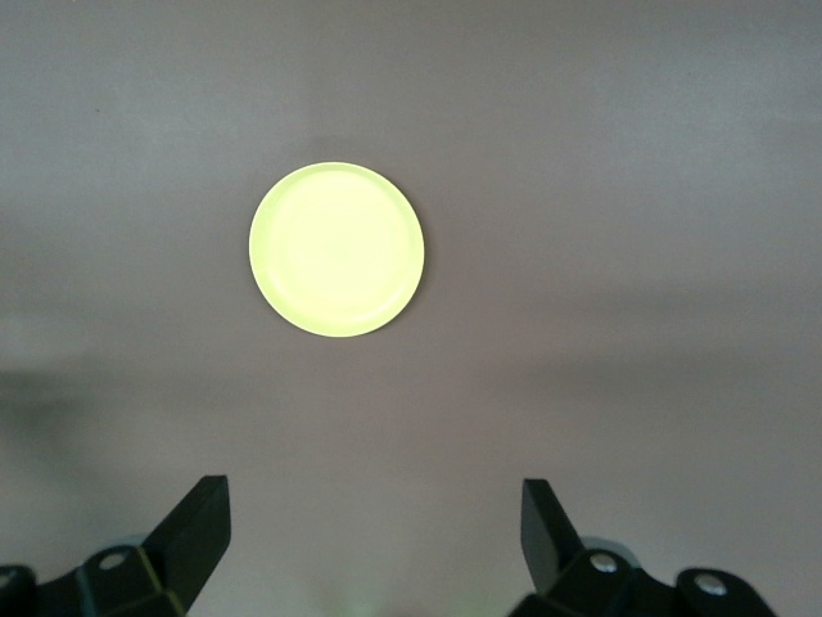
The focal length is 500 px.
> the yellow plate located at (x=335, y=243), width
Answer in inches.
7.2 inches
